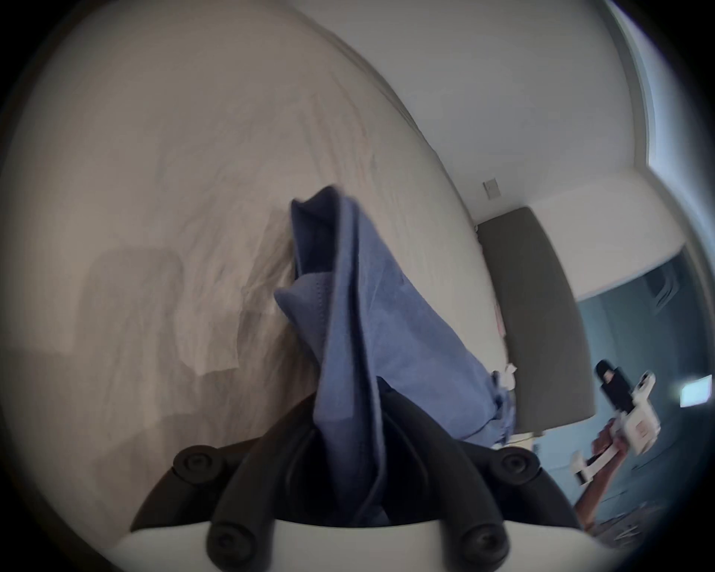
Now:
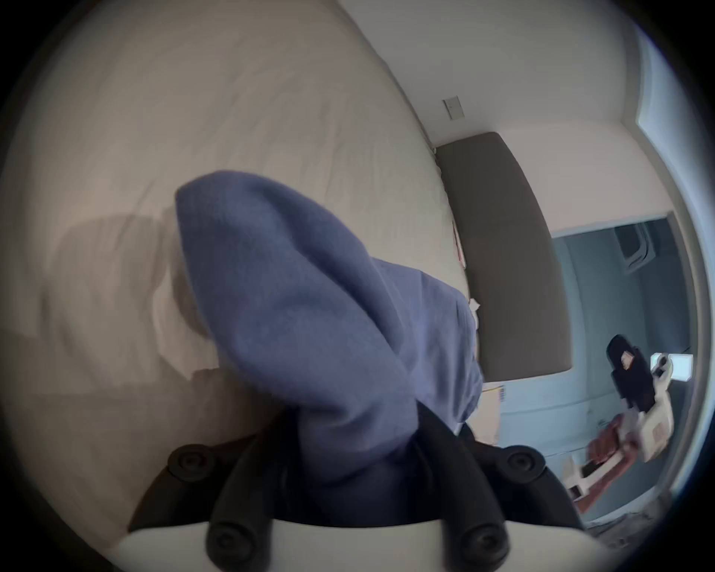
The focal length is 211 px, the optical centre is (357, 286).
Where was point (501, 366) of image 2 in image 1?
[535, 420]
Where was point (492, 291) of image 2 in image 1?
[526, 353]
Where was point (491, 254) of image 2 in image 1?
[525, 322]
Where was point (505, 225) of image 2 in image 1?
[538, 295]
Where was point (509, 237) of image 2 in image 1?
[541, 305]
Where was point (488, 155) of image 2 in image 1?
[522, 231]
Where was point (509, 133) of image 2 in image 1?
[539, 205]
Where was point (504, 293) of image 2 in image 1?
[536, 355]
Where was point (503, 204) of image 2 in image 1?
[536, 276]
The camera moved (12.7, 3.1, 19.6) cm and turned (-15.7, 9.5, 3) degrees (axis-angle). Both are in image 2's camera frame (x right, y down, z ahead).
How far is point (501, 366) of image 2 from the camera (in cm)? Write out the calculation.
Match in image 1: (535, 420)
Lens distortion: too large to triangulate
Estimated depth: about 78.2 cm
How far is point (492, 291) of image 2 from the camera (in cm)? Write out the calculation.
Match in image 1: (526, 353)
Lens distortion: too large to triangulate
Estimated depth: about 87.1 cm
